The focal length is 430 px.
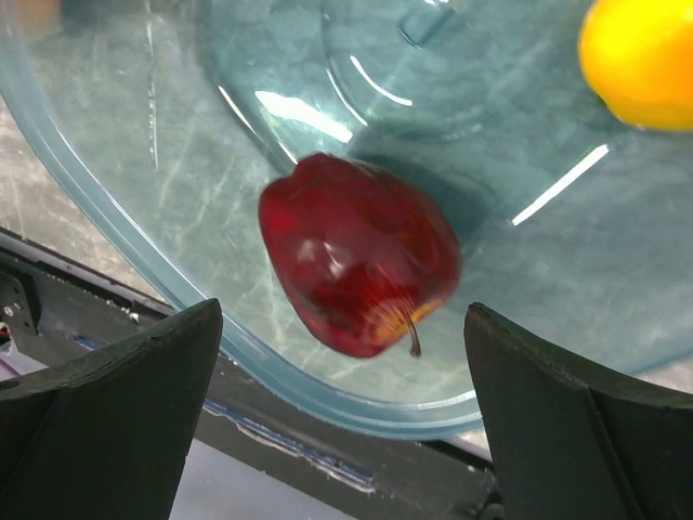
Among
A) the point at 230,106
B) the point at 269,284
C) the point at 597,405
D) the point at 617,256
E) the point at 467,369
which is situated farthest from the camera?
the point at 269,284

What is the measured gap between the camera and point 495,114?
7.07 inches

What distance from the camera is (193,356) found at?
4.90 inches

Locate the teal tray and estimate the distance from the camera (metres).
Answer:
[109, 163], 0.277 metres

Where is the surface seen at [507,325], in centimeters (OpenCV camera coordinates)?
(4.1, 1.8, 11.5)

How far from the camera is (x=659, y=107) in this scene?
0.128 m

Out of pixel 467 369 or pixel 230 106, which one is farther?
pixel 467 369

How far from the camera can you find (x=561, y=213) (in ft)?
0.617

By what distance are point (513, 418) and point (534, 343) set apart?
18 millimetres

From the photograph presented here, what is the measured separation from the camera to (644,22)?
0.391ft

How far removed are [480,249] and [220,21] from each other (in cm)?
17.0

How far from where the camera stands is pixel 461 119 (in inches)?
7.30

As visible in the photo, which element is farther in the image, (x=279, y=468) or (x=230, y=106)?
(x=279, y=468)

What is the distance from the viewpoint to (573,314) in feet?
0.680

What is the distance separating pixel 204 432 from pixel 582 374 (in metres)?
0.368

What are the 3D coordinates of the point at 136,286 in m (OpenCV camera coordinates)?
(-0.168, 0.022, 0.326)

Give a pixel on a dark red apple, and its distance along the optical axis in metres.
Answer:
[357, 265], 0.156 metres

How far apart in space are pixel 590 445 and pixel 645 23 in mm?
118

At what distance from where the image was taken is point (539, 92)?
17.0 centimetres
